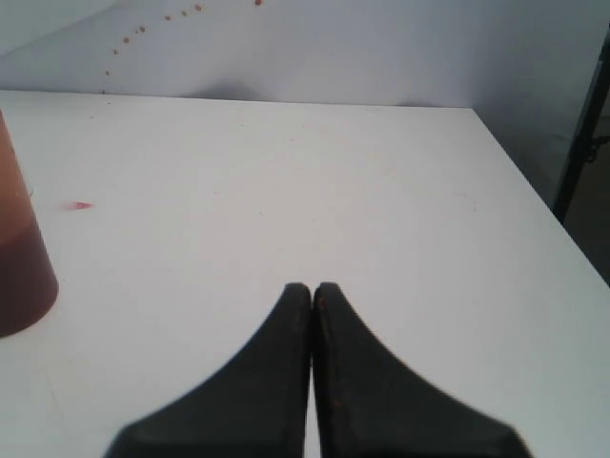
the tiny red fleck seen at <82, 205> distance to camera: 46.7 cm
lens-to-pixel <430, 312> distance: 36.8 cm
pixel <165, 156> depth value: 55.9 cm
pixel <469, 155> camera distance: 60.2 cm
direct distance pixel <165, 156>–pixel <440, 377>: 39.3 cm
